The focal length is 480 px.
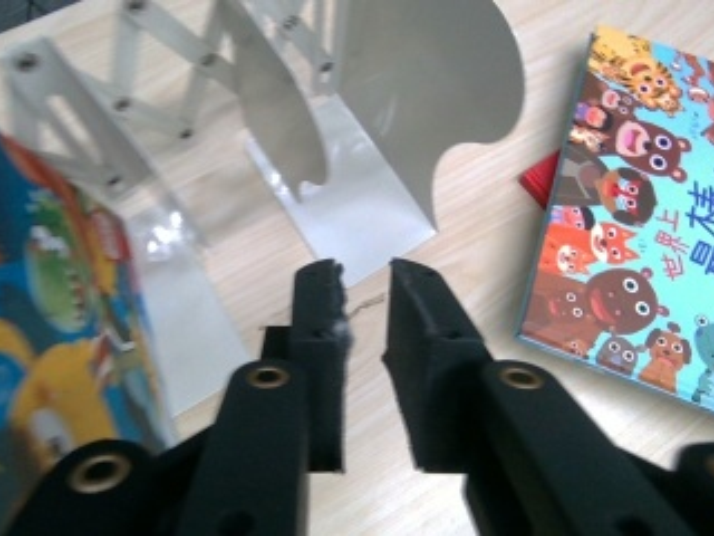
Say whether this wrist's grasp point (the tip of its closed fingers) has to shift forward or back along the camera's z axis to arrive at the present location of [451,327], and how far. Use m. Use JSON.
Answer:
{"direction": "back", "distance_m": 0.031}

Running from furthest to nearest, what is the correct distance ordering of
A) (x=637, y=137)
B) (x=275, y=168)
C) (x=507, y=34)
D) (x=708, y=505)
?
(x=637, y=137) > (x=275, y=168) > (x=507, y=34) > (x=708, y=505)

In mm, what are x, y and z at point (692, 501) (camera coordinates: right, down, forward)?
(37, 26, 57)

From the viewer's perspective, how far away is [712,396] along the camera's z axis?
30.6 cm

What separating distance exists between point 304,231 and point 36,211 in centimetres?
17.1

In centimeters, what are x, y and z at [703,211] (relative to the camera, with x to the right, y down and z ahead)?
(23.6, -3.9, 34.7)

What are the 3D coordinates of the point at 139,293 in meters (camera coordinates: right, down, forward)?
(-0.144, 0.017, 0.310)

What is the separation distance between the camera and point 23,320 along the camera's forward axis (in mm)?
180

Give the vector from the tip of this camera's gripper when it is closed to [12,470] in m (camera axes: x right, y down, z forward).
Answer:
(-0.115, 0.060, 0.036)

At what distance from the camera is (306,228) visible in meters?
0.344

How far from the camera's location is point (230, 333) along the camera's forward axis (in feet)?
1.036

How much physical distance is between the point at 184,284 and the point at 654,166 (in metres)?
0.339

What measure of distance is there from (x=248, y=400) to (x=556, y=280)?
0.955 ft

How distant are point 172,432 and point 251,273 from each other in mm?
113

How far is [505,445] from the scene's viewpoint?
0.207 ft

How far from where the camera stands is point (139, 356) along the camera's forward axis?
0.277 metres

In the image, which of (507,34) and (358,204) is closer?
(507,34)

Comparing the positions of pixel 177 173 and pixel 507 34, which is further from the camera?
pixel 177 173

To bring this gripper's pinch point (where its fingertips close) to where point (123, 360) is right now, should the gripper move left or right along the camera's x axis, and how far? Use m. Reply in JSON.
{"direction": "left", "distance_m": 0.130}

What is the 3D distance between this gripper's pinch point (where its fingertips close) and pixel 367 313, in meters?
0.221

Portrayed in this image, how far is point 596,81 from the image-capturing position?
0.374 metres

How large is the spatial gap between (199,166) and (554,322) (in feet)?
0.870

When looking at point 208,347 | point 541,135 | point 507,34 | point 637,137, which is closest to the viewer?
point 507,34

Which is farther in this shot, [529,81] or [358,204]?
[529,81]

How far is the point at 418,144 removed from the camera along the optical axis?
0.313m

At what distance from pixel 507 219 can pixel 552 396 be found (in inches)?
12.39

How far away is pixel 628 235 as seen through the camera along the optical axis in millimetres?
334
